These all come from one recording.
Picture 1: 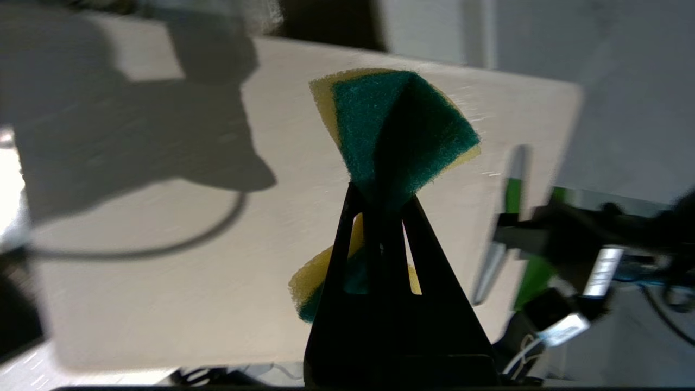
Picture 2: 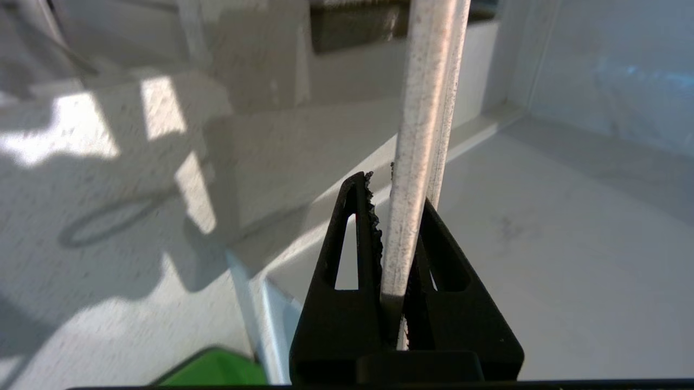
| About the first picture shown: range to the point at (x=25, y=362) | 0.279m. |
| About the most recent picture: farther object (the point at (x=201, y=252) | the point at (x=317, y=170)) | The point at (x=317, y=170). |
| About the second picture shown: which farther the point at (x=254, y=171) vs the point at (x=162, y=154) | The point at (x=254, y=171). |
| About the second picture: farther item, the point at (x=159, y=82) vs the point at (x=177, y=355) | The point at (x=177, y=355). |
